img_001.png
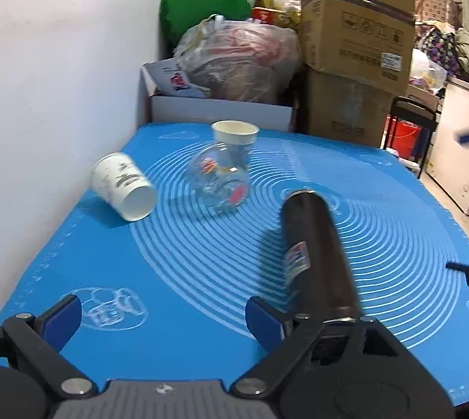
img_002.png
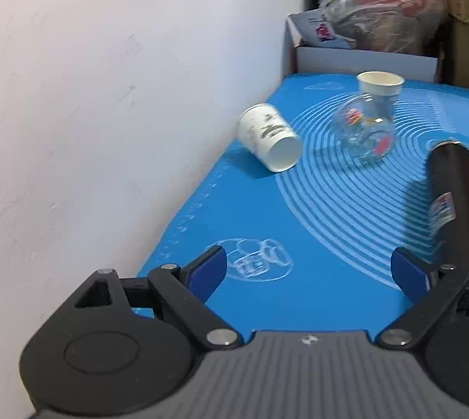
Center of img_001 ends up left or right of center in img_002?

right

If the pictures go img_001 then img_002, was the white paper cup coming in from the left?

yes

